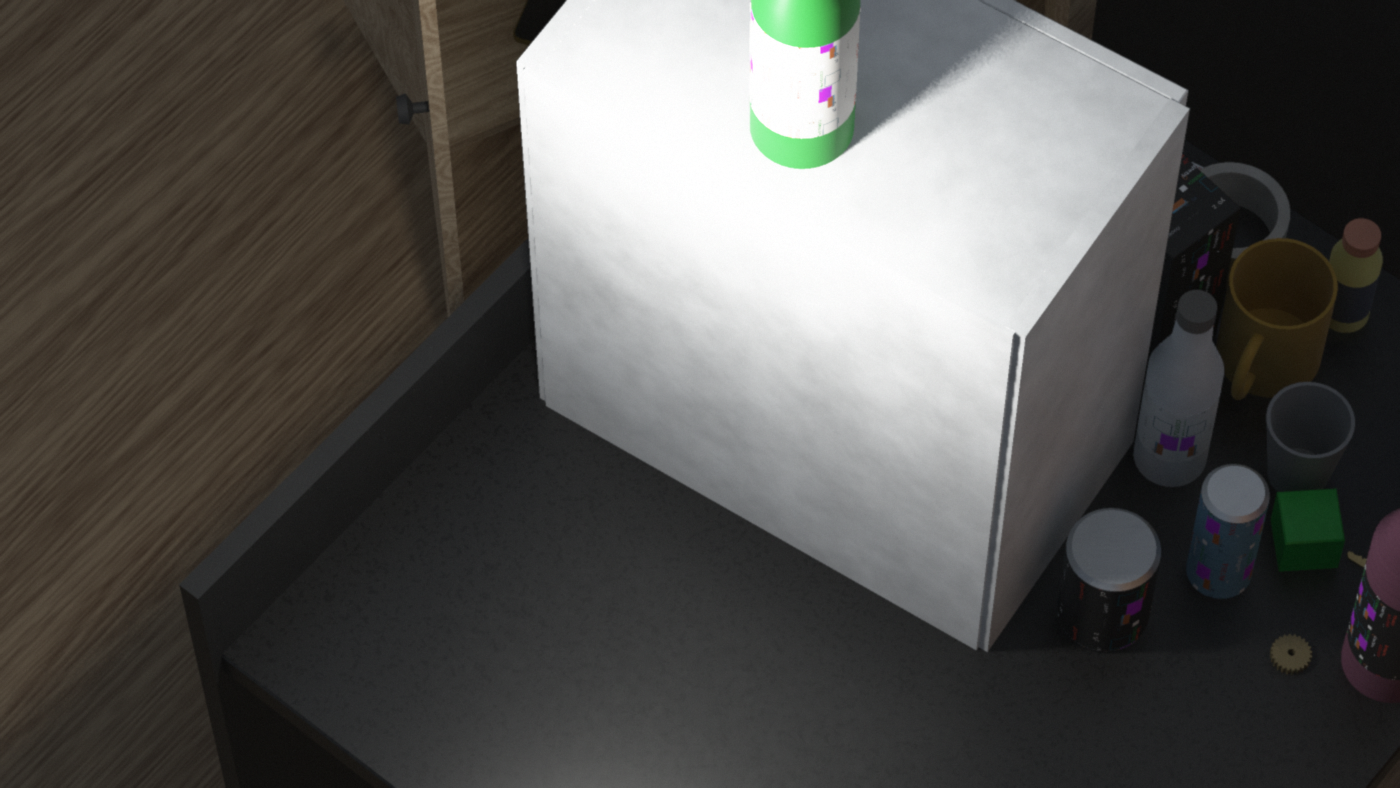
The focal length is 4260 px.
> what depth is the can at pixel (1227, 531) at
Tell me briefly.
3.33 m.
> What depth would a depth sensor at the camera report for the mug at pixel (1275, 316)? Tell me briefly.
About 3.56 m from the camera.
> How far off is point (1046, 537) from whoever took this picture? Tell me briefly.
Depth: 3.39 m.
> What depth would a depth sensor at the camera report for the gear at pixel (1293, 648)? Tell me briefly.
Looks like 3.39 m.
